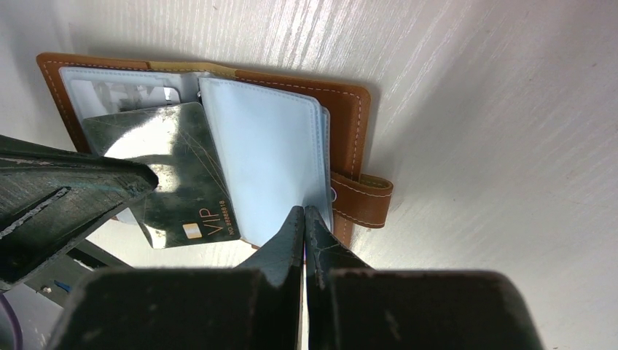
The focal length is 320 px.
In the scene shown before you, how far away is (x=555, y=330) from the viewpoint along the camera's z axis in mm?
147

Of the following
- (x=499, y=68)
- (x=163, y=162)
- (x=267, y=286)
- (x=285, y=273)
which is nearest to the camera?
(x=267, y=286)

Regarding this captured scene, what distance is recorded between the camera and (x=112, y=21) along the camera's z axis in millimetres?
148

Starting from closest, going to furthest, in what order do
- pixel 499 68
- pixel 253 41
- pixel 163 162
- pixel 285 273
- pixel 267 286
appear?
1. pixel 267 286
2. pixel 285 273
3. pixel 499 68
4. pixel 253 41
5. pixel 163 162

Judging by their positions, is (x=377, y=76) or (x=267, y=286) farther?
(x=377, y=76)

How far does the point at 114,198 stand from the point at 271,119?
0.090 metres

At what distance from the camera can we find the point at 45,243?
15.4 centimetres

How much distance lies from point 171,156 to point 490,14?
0.468 ft

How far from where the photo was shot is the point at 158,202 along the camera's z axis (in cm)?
17.1

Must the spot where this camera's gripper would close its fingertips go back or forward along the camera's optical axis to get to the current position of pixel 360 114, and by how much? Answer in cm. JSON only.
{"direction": "back", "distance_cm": 2.4}

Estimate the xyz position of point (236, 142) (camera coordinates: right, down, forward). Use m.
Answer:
(-0.033, -0.015, 0.145)

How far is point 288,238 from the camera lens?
0.328ft

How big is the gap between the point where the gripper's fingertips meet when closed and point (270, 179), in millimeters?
22

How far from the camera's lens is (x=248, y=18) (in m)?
0.124

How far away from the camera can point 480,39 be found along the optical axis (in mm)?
101

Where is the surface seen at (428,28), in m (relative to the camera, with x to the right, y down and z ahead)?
(0.041, -0.049, 0.105)

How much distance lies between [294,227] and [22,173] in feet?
0.400

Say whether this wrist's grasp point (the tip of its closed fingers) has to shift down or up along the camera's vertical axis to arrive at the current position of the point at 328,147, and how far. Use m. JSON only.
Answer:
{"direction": "up", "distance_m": 0.028}

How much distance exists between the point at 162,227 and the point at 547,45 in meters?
0.192

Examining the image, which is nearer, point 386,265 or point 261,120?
point 261,120

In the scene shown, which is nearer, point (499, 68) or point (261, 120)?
point (499, 68)

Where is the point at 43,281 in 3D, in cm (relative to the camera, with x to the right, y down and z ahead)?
(-28.3, 11.3, 33.5)

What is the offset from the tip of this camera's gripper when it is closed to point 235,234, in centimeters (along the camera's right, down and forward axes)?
(-4.0, 1.7, 3.5)

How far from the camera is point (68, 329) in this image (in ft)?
0.099

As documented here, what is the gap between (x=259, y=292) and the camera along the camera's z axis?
0.035 m

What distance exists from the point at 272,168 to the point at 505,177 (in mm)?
95
